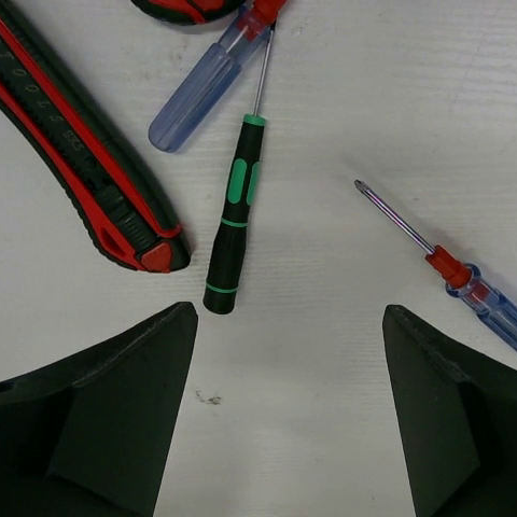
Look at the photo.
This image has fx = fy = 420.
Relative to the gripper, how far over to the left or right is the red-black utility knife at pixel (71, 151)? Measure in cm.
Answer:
I'd say 9.7 centimeters to the left.
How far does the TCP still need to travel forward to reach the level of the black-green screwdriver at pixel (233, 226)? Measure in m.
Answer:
It's 0.059 meters.
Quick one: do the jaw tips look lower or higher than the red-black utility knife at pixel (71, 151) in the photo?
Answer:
The jaw tips are lower in the photo.
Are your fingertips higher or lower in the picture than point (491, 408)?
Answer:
In the picture, the fingertips appear higher than point (491, 408).
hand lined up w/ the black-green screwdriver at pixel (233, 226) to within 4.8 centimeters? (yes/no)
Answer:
Yes.
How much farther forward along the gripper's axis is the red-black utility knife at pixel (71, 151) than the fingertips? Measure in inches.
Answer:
2.9 inches.
